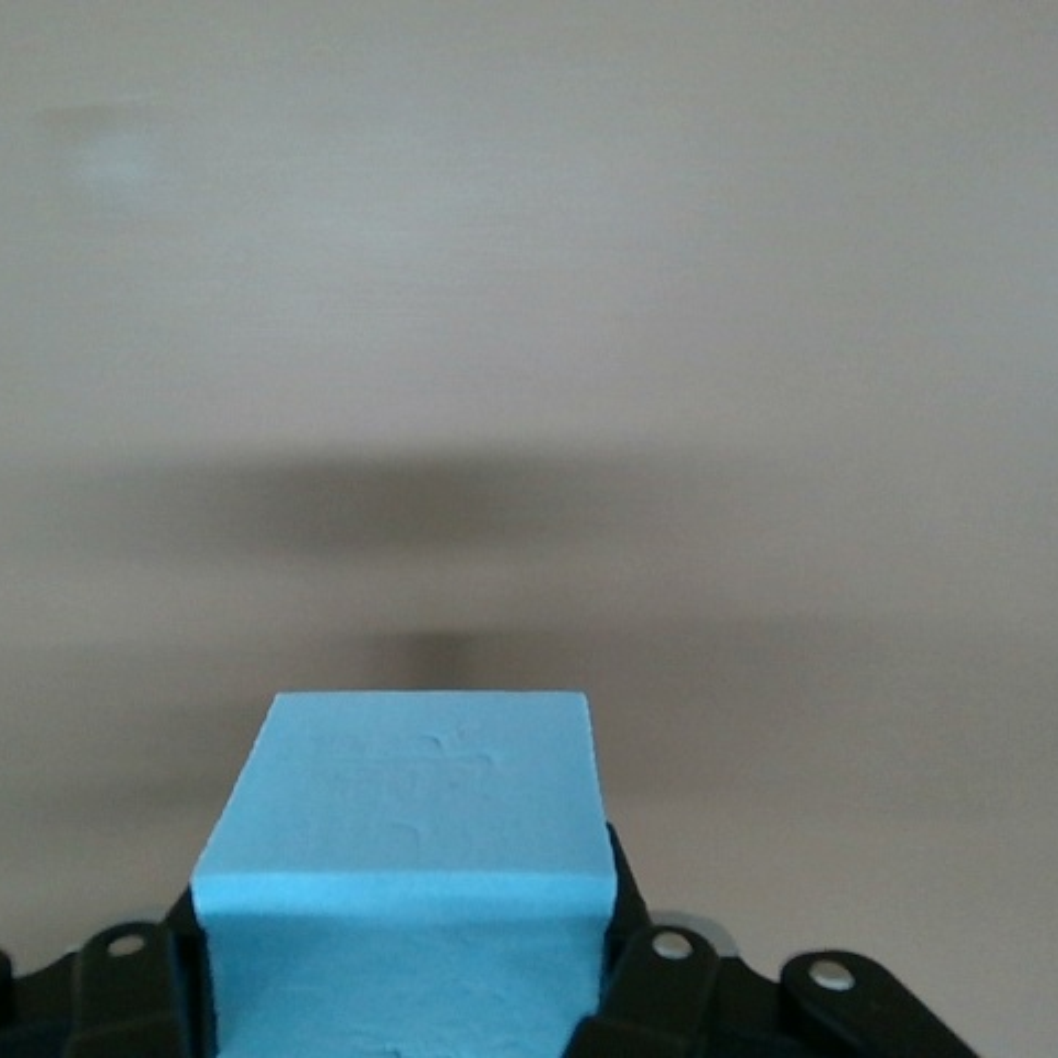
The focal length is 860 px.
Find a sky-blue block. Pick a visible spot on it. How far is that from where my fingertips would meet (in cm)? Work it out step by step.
Where the fingertips would meet: at (422, 861), depth ~ 16.4 cm
Sky-blue block: at (404, 882), depth ~ 12.0 cm
Ahead = object depth - fingertip depth = 12.0 - 16.4 = -4.4 cm
Right of the fingertips ~ 0.0 cm
Down from the fingertips ~ -1.4 cm
Distance = sqrt(ahead**2 + right**2 + down**2) = sqrt((-4.4)**2 + 0.0**2 + (-1.4)**2) = 4.6 cm
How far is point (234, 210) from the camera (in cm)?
22.5
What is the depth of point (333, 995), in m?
0.12
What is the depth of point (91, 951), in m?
0.11
